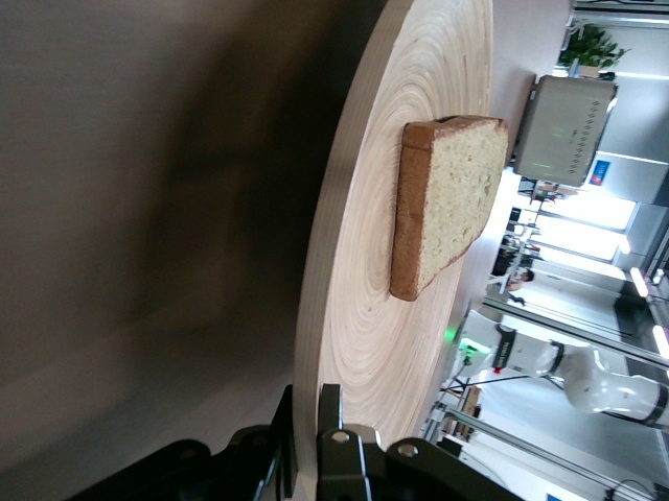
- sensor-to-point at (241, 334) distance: 7 in
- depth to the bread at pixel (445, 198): 9 in
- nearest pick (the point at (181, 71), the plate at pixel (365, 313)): the point at (181, 71)
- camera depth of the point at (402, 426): 13 in
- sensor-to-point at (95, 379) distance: 5 in
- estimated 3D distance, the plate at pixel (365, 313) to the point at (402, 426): 6 in
